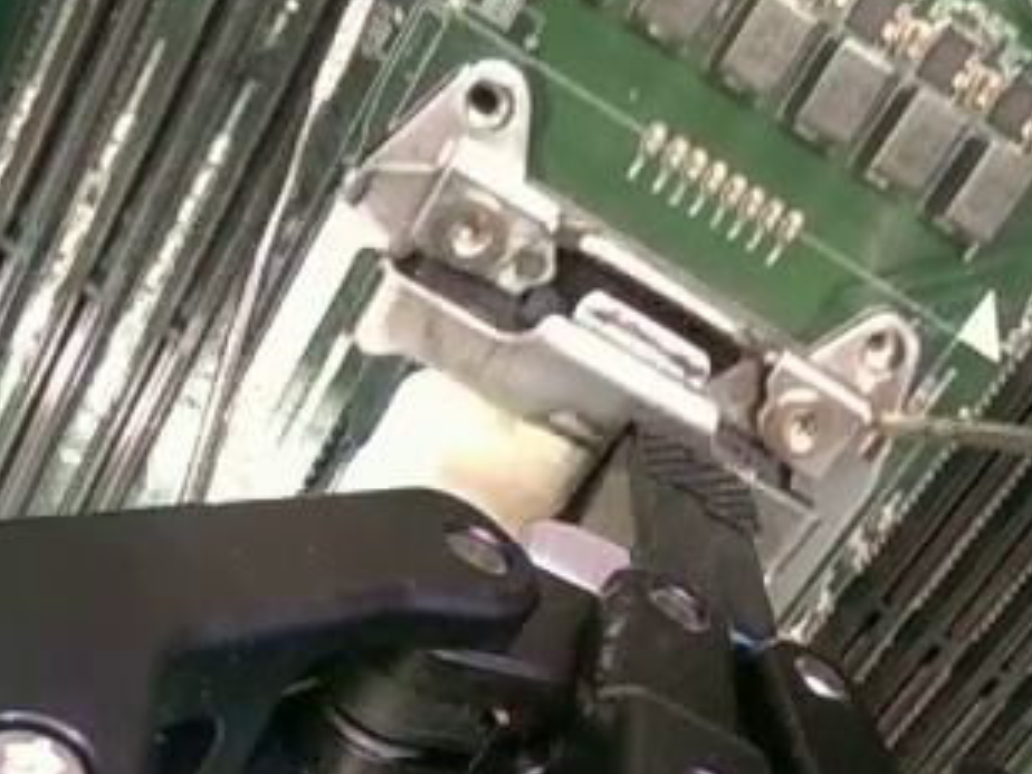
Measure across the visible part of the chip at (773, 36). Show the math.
True size ≈ 1.0 cm
Edges: (744, 88), (794, 1)
Size in the image = sqrt((794 - 744)^2 + (88 - 1)^2) = 100 px
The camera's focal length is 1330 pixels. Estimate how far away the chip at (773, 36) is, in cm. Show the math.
Distance from the camera = focal length * true size / size in the image = 1330 * 1.0 / 100 = 13.3 cm
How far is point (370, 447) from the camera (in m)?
0.161
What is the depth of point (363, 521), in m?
0.113
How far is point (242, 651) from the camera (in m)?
0.092
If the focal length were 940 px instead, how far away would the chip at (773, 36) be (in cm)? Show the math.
Distance from the camera = focal length * true size / size in the image = 940 * 1.0 / 100 = 9.4 cm
